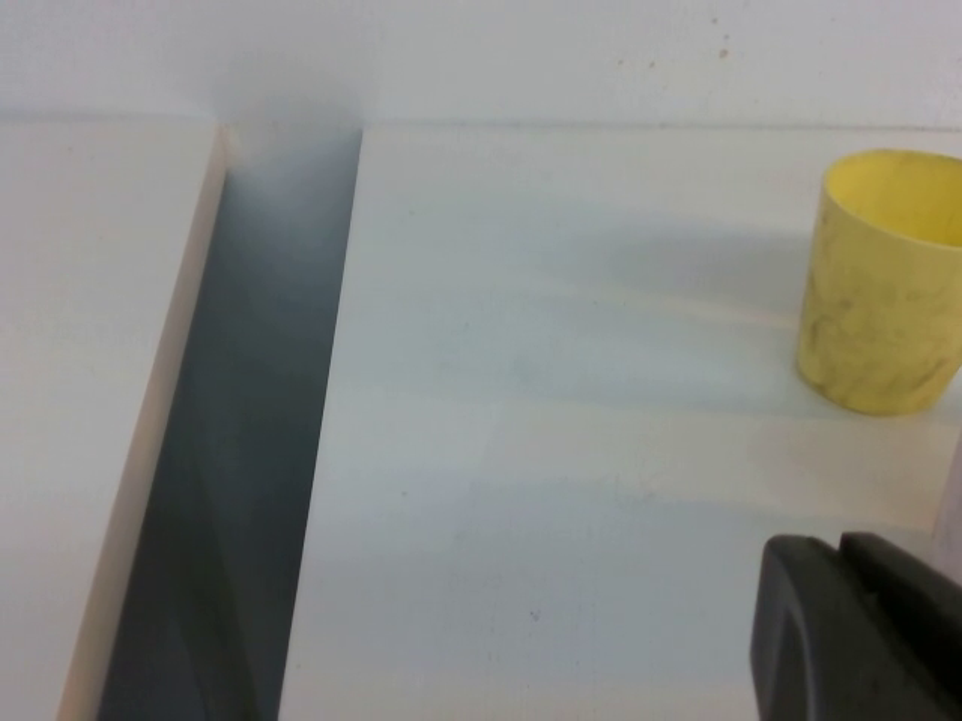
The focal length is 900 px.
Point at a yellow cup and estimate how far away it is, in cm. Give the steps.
Position in the image: (884, 283)
Edges: (879, 150), (879, 415)
Size in the image = 415 − 150 = 265 px
Actual size ≈ 10.5 cm
Depth = focal length × actual size / size in the image = 900 × 10.5 / 265 = 35.7 cm
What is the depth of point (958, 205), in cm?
36.4
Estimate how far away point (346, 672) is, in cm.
27.5
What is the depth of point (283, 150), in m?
0.599
